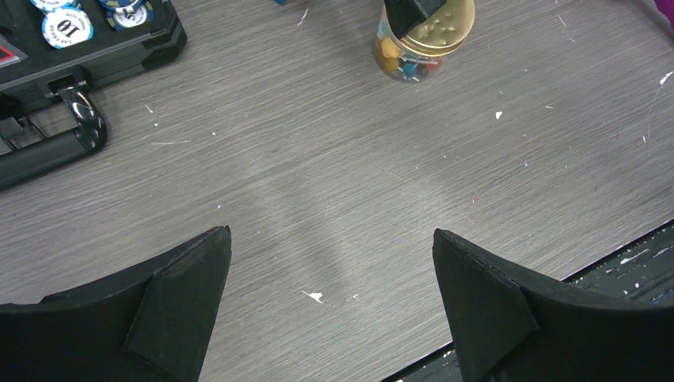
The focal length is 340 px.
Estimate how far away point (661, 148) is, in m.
0.404
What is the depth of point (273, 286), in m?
0.328
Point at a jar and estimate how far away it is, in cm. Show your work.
Pixel: (410, 56)
Edge pixels: (374, 47), (465, 37)
Apparent size = √((465 − 374)² + (47 − 37)²) = 92 px
Physical size ≈ 9.2 cm
Distance = focal length × physical size / apparent size = 340 × 9.2 / 92 = 34.0 cm
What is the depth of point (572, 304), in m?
0.064
